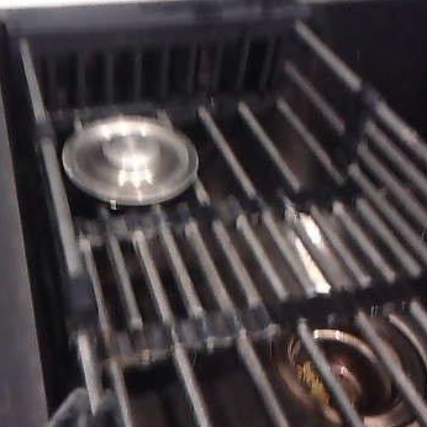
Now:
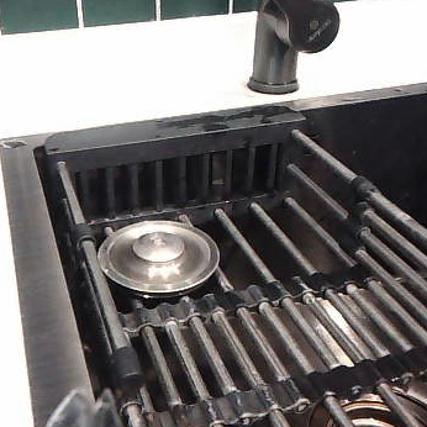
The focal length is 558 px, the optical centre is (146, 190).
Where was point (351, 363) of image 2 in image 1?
[328, 289]
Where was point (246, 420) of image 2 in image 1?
[209, 344]
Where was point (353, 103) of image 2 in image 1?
[366, 0]
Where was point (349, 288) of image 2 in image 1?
[336, 205]
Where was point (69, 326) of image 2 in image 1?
[15, 244]
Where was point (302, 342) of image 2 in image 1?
[279, 263]
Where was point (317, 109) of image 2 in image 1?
[325, 3]
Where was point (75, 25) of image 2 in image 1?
out of view
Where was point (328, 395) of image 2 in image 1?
[301, 321]
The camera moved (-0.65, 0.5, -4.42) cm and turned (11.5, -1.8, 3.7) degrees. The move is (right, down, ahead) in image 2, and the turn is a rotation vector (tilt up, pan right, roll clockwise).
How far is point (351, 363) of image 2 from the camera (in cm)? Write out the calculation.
Same point in image 1: (328, 289)
Lens distortion: small
Corrected for the turn = (328, 289) rotated by (-11.5, 1.8, -3.7) degrees = (369, 399)
Disparity in y = 399 - 363 = 36 px
Pixels from centre = 399 - 190 = 209 px
Depth = (focal length × move down - pixels from centre × move ahead) / disparity = (558 × 0.5 - 209 × (-4.42)) / 36 = (279 - (-923.78)) / 36 = 1202.78 / 36 = 33.4 cm
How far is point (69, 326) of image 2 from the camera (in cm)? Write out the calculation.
Same point in image 1: (15, 244)
Lens distortion: small
Corrected for the turn = (15, 244) rotated by (-11.5, 1.8, -3.7) degrees = (36, 368)
Disparity in y = 368 - 326 = 42 px
Pixels from centre = 368 - 190 = 178 px
Depth = (focal length × move down - pixels from centre × move ahead) / disparity = (558 × 0.5 - 178 × (-4.42)) / 42 = (279 - (-786.76)) / 42 = 1065.76 / 42 = 25.4 cm
